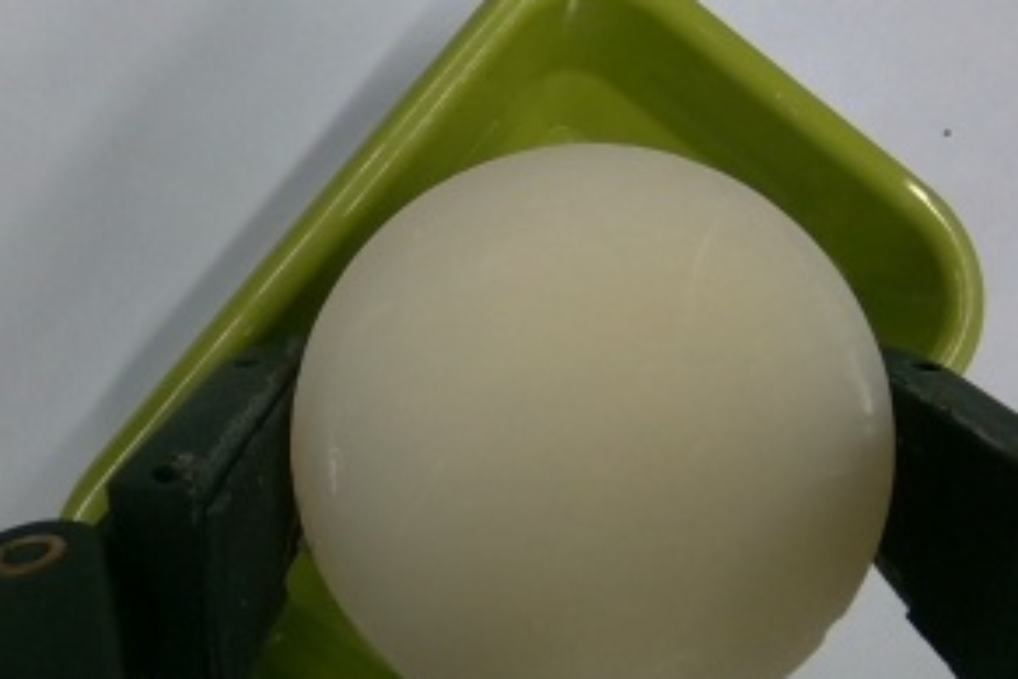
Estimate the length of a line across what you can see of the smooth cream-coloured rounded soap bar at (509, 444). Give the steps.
True size ~ 6.2 cm
Endpoints: (295, 444), (890, 444)
Size in pixels = 890 - 295 = 595 px
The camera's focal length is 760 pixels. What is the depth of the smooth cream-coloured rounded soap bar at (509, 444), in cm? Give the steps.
Depth = focal length * true size / size in pixels = 760 * 6.2 / 595 = 7.9 cm
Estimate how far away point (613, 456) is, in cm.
7.4
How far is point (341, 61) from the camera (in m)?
0.143
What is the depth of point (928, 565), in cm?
8.0
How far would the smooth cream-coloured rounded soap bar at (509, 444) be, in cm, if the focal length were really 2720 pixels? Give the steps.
Depth = focal length * true size / size in pixels = 2720 * 6.2 / 595 = 28.3 cm
